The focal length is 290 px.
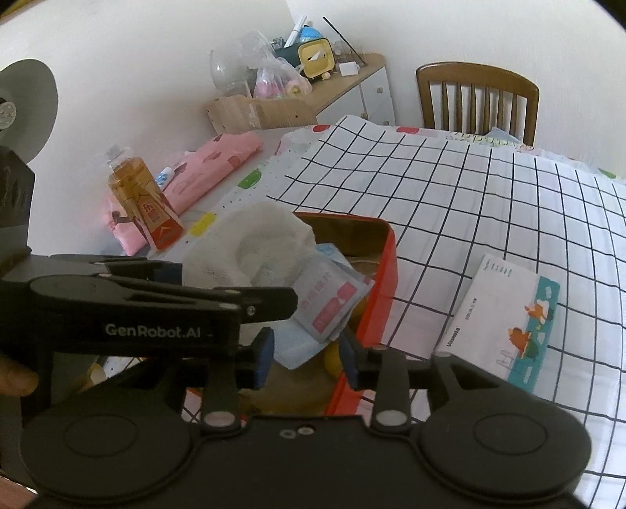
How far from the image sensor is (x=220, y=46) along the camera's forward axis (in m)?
0.598

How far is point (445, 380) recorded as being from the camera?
2.74 inches

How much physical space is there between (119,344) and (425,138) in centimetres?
50.3

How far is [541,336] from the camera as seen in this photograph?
0.542 feet

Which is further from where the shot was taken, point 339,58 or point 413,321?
point 339,58

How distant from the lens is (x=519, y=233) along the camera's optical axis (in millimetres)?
258

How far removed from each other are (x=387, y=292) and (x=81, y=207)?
67.5cm

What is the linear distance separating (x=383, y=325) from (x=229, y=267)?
13.3 centimetres

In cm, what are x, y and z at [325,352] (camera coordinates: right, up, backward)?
(1.3, -6.1, -20.3)

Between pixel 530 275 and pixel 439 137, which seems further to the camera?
pixel 439 137

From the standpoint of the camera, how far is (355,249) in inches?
10.95

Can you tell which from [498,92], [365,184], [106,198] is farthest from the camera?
[498,92]

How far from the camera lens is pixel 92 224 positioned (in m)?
0.549

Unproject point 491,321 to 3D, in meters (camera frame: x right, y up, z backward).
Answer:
(0.141, -0.042, -0.189)

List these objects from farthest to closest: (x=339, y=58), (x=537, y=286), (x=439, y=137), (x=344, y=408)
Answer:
(x=339, y=58) > (x=439, y=137) > (x=537, y=286) > (x=344, y=408)

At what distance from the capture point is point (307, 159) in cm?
45.1

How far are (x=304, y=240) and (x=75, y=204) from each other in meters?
0.617

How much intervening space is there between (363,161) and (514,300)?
1.028ft

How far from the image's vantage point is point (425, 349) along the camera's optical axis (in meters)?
0.215

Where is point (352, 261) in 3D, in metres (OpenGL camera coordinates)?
(0.044, 0.006, -0.285)

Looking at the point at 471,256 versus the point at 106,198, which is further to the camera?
the point at 106,198

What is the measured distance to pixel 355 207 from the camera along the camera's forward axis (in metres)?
0.359

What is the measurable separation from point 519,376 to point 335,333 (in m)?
0.140
